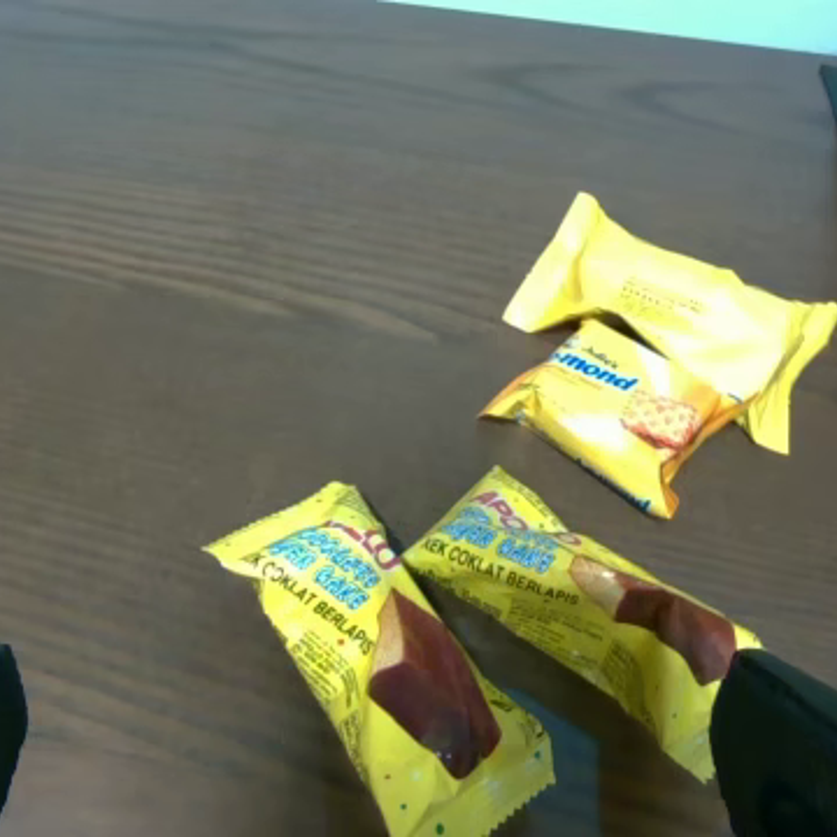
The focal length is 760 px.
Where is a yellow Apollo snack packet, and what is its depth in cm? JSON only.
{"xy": [742, 335], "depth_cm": 27.9}
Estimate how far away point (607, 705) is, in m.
0.217
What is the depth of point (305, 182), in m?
0.390
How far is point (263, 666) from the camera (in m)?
0.222
